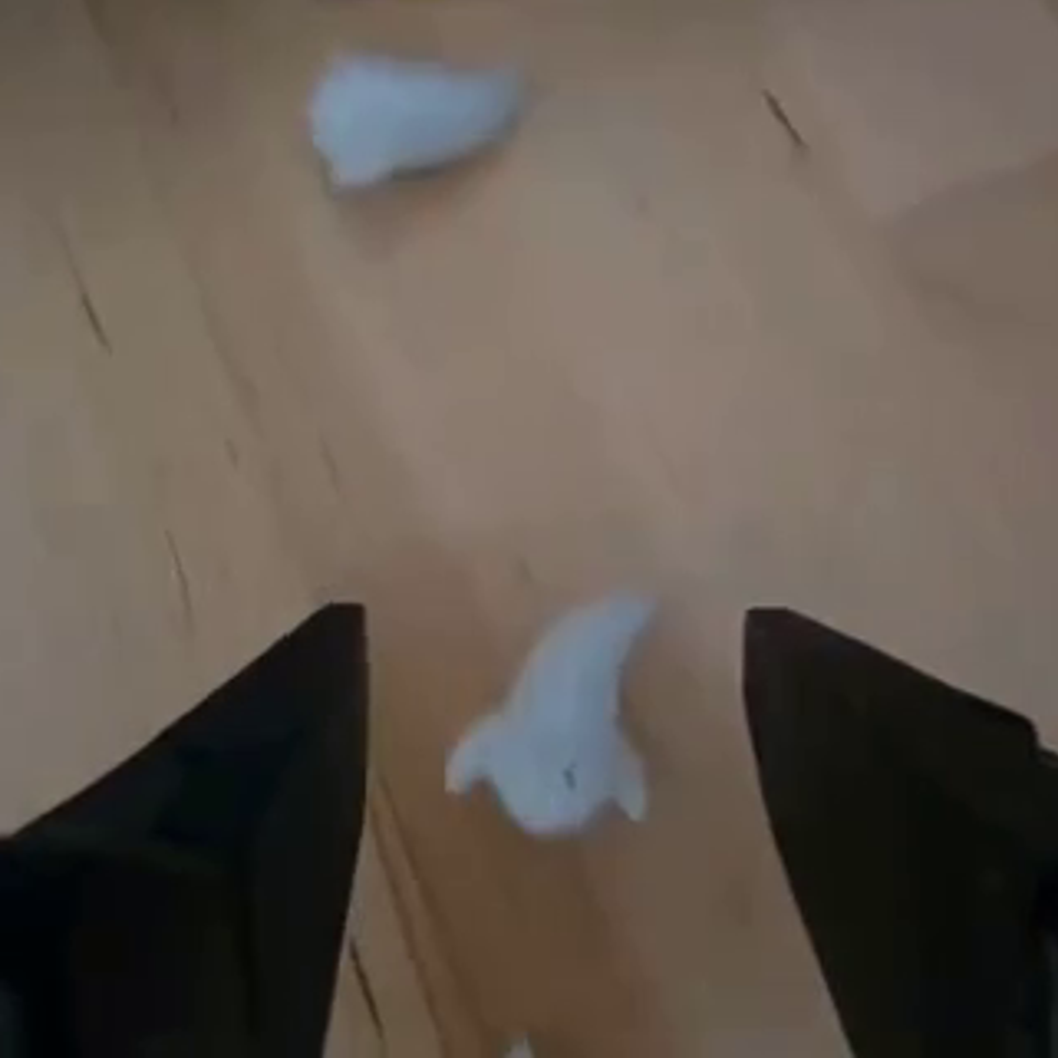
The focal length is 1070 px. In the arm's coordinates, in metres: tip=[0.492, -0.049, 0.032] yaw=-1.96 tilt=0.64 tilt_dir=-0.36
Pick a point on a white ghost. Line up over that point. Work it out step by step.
White ghost: at (552, 756)
Spot straight below the gripper: (592, 685)
Gap right in the image ≈ -0.005 m
Gap up in the image ≈ -0.009 m
Image right, in the arm's axes = (cos(yaw), sin(yaw)) = (cos(-1.96), sin(-1.96)) = (-0.379, -0.925)
Image up, in the arm's axes = (-sin(yaw), cos(yaw)) = (0.925, -0.379)
Move = gap right × image right + gap up × image up = -0.005 × (-0.379, -0.925) + (-0.009) × (0.925, -0.379) = (-0.006, 0.008) m
New position = tip + move = (0.492, -0.049) + (-0.006, 0.008) = (0.486, -0.041) m
Distance to move = √((-0.006)² + 0.008²) = 0.010 m
Lined up already (within 0.02 m)? 0.010 < 0.02, so yes
